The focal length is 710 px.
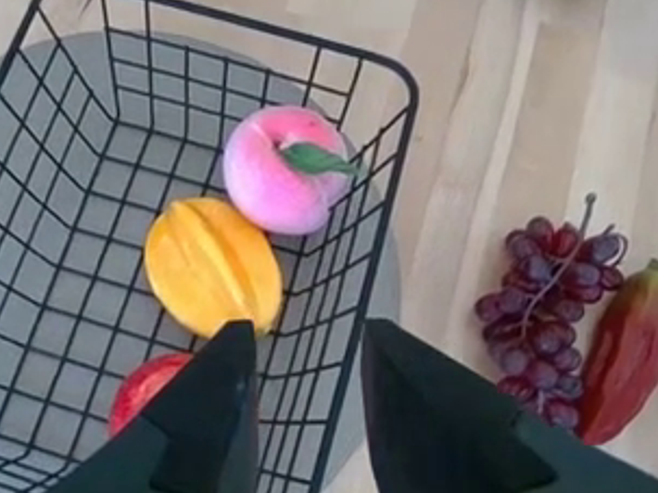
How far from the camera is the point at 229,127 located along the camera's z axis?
1.666ft

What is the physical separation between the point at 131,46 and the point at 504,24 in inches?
11.32

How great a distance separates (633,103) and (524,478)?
0.551 metres

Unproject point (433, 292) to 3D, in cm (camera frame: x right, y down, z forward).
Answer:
(6.8, 3.1, 49.1)

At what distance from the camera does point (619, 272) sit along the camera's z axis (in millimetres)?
487

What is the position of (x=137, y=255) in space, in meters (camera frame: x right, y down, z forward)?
(-0.130, 0.006, 0.466)

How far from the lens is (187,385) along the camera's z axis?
80 millimetres

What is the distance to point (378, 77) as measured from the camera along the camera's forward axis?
1.759 feet

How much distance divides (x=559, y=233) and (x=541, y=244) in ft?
0.046

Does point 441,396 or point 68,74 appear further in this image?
point 68,74

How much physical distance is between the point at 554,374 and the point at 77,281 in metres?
0.308

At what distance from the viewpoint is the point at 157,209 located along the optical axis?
47.8cm

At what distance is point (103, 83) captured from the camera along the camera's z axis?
1.649 feet

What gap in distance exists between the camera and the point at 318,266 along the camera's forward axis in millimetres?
477

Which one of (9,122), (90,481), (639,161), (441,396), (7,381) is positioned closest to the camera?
(90,481)

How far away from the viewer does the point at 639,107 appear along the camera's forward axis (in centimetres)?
55.8

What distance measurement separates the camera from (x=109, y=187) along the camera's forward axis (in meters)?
0.479

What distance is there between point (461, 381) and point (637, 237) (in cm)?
48.2

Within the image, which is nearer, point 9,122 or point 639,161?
point 9,122

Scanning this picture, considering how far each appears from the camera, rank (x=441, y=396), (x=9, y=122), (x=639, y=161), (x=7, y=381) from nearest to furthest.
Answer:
(x=441, y=396), (x=7, y=381), (x=9, y=122), (x=639, y=161)

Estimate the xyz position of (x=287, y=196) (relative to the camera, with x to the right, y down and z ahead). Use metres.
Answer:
(-0.025, -0.029, 0.412)

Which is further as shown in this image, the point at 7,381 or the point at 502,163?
the point at 502,163

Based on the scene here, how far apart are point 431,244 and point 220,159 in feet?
0.521
